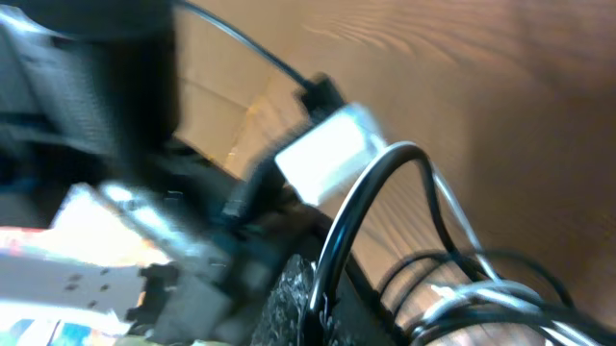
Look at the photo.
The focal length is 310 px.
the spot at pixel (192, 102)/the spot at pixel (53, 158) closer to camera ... spot at pixel (53, 158)
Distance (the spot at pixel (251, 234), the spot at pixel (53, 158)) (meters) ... 0.102
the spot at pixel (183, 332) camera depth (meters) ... 0.125
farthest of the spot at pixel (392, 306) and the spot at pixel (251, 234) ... spot at pixel (392, 306)
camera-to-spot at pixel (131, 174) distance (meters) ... 0.142
